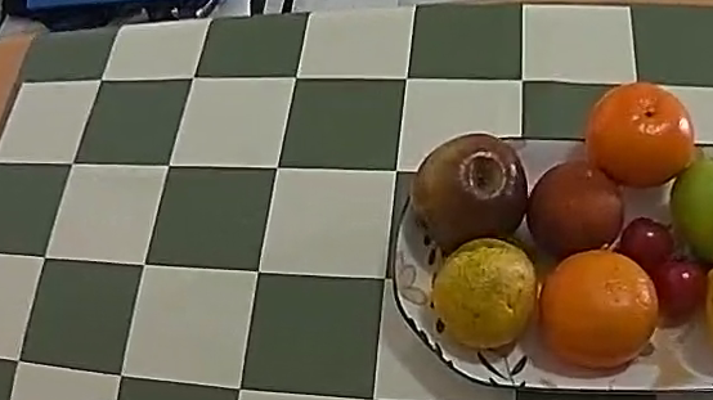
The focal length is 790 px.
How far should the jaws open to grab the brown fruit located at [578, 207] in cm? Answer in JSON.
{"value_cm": 5.3}
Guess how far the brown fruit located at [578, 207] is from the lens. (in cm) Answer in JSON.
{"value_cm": 43.3}
